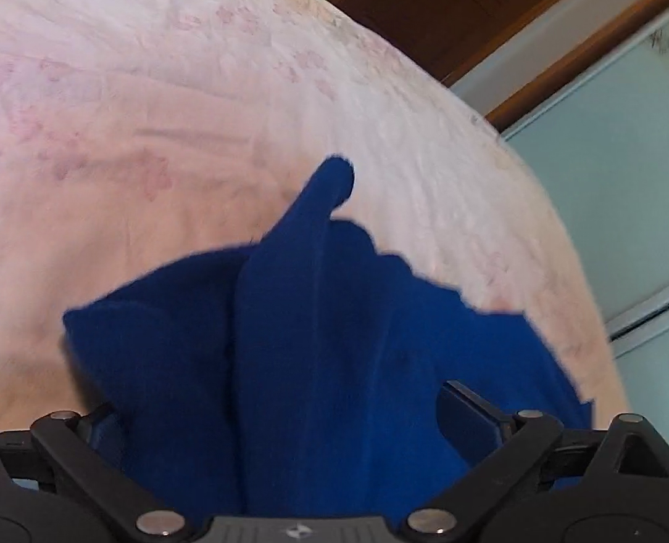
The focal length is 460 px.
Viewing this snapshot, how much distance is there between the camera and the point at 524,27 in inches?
85.72

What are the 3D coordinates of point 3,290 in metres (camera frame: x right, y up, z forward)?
(-0.101, -0.006, 0.115)

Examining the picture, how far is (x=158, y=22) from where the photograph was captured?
23.7cm

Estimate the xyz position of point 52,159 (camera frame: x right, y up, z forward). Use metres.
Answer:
(-0.105, 0.043, 0.148)

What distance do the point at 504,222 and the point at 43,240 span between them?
49.8 centimetres

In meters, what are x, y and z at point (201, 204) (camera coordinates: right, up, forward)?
(-0.058, 0.029, 0.195)

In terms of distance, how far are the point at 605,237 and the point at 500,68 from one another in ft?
5.37

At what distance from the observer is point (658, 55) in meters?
1.02

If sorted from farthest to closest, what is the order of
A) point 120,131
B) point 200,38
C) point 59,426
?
point 200,38 > point 120,131 > point 59,426

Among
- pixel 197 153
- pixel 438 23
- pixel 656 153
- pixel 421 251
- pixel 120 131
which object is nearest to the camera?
pixel 120 131

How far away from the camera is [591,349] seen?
0.57 m

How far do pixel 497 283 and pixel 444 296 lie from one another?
0.14 meters

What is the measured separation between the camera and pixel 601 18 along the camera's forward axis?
1.84m

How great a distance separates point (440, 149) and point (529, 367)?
0.26 meters

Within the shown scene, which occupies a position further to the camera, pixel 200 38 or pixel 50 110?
pixel 200 38

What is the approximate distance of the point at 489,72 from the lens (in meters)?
2.33

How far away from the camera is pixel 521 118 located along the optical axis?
1.38 meters

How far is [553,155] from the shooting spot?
49.22 inches

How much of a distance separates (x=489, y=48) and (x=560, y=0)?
533 millimetres

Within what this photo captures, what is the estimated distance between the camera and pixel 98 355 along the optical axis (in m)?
0.12

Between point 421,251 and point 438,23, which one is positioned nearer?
point 421,251

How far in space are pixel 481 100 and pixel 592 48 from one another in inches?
47.50

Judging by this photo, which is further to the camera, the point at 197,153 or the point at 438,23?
the point at 438,23
